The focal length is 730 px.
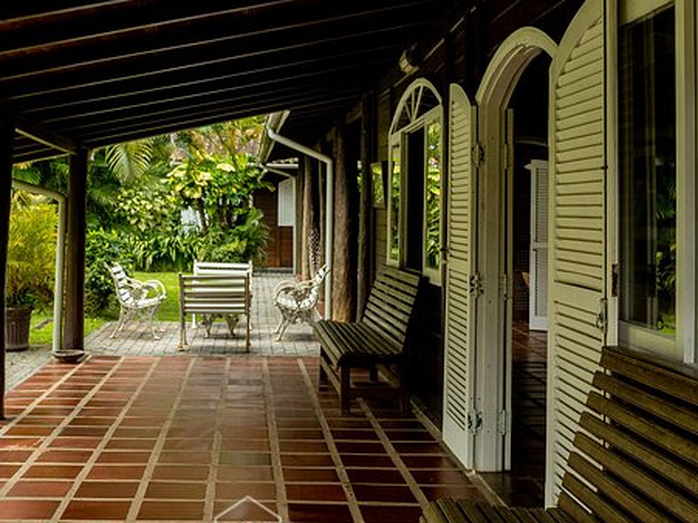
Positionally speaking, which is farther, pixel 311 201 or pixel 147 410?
pixel 311 201

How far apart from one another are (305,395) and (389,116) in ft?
9.00

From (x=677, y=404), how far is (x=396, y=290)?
374 centimetres

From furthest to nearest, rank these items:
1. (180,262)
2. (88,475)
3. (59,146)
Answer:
(180,262) → (59,146) → (88,475)

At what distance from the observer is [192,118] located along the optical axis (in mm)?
7403

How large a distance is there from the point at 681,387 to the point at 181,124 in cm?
623

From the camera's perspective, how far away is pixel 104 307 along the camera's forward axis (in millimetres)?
10432

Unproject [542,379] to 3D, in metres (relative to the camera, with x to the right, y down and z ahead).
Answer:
(1.66, 1.03, 6.78)

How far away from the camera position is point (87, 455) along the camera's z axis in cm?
417

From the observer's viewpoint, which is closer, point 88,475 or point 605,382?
point 605,382

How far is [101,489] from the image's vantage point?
12.0ft

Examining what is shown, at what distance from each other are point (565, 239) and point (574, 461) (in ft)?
3.26

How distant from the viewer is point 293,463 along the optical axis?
421 cm

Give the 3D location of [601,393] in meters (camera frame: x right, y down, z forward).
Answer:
(0.84, 0.44, 2.64)

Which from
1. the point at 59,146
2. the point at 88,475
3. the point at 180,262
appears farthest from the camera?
the point at 180,262

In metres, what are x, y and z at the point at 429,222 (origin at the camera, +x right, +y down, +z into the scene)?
(0.56, -0.29, 5.37)

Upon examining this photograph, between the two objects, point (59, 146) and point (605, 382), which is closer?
point (605, 382)

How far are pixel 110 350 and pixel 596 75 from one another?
6.02 m

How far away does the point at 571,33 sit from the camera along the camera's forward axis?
3.00m

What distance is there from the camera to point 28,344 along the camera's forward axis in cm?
763

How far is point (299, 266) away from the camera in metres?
15.6

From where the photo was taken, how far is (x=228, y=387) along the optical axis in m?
6.06

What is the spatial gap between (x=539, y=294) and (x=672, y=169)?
722cm
